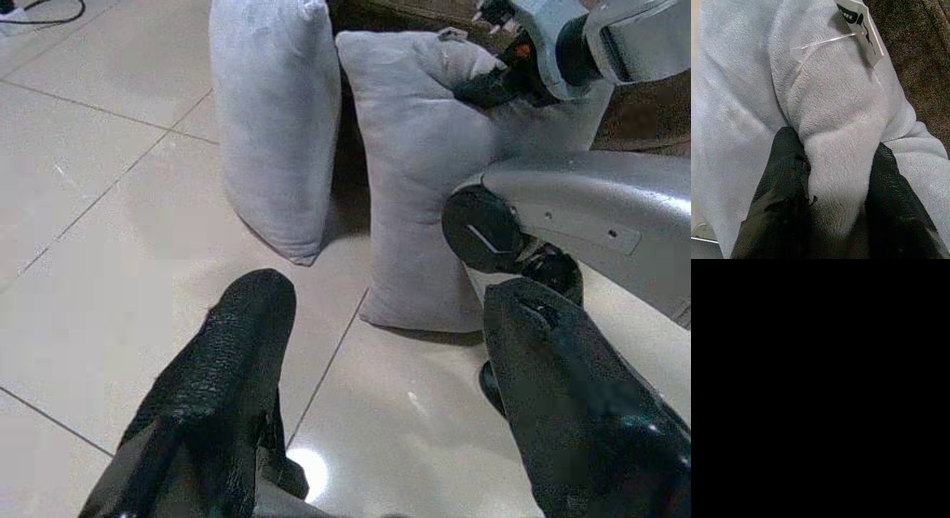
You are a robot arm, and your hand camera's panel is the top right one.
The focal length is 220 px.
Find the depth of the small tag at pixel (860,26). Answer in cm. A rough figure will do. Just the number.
7
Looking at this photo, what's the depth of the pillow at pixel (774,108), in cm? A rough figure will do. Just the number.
10
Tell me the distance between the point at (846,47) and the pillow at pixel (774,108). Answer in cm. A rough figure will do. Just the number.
4
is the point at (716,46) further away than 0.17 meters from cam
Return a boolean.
false
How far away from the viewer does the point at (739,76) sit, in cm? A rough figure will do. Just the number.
10
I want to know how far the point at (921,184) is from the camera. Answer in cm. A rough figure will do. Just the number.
9
